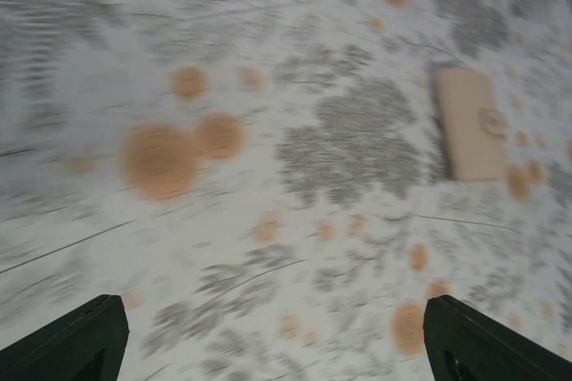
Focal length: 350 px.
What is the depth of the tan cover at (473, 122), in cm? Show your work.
True span ≈ 10.6 cm
Edge pixels: (465, 69), (483, 180)
Span in pixels = √((483 - 465)² + (180 - 69)²) = 112 px
Depth = focal length · true span / span in pixels = 350 · 10.6 / 112 = 33.1 cm
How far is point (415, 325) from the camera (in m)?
0.267
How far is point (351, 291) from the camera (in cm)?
24.6
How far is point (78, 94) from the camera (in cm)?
18.8
